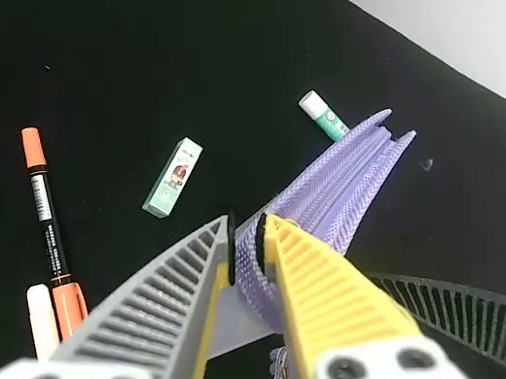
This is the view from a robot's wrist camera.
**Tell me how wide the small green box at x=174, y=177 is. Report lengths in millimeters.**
Something like 20 mm.

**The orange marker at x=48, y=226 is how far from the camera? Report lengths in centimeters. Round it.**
I'd estimate 28 cm.

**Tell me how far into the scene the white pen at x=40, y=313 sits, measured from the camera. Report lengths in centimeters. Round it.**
Roughly 26 cm from the viewpoint.

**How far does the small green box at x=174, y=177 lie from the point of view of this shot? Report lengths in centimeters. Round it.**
It's roughly 34 cm from the lens.

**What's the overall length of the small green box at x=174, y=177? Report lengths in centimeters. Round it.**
I'd guess 7 cm.

